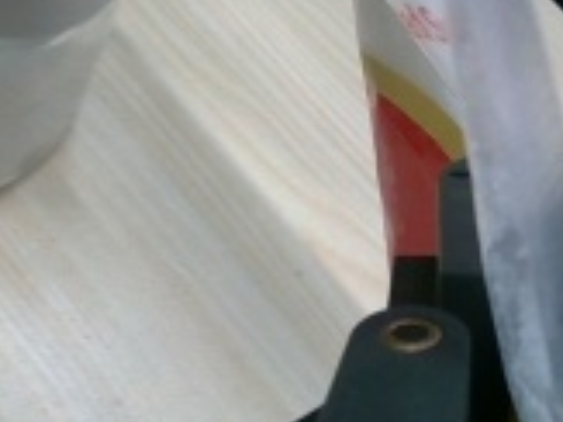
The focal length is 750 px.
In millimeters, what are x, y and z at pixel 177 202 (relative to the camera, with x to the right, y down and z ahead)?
(-34, -3, 277)

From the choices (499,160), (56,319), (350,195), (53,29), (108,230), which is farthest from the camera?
(350,195)

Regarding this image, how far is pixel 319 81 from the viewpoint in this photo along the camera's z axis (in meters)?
0.354

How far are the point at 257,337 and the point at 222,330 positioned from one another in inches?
0.45

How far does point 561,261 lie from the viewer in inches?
2.71

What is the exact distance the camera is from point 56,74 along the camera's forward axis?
0.225 metres

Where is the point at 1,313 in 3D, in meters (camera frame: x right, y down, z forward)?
(-0.074, 0.027, 0.230)

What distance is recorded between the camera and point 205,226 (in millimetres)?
275

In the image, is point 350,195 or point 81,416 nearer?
point 81,416

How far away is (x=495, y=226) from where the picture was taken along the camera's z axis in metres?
0.073

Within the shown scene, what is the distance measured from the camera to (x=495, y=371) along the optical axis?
0.076 meters

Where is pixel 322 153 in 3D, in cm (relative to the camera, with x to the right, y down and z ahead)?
(1.9, -2.4, 32.4)

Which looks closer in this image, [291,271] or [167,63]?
[291,271]

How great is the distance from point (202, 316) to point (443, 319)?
0.183 m

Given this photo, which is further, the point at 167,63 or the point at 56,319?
the point at 167,63

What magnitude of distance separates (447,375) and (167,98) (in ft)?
0.830

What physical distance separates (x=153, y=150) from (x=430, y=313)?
221mm

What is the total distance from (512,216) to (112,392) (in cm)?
17.7

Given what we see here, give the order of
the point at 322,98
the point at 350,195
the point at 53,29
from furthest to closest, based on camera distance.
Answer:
the point at 322,98, the point at 350,195, the point at 53,29

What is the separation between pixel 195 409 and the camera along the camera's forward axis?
0.765 ft

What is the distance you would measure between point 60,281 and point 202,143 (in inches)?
3.18

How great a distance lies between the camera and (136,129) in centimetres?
29.0

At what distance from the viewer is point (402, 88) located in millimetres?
128
